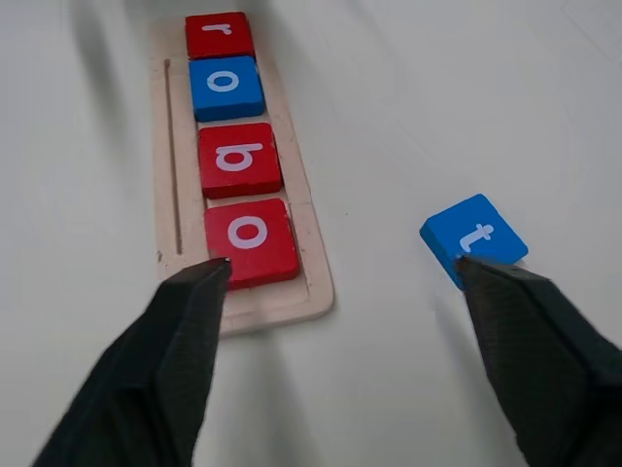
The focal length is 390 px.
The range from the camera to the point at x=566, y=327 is 7 cm.
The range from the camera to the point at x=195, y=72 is 18 cm.
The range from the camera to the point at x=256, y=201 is 16 cm.
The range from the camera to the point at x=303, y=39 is 21 cm.
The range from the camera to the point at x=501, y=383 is 8 cm.
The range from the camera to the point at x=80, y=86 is 18 cm.
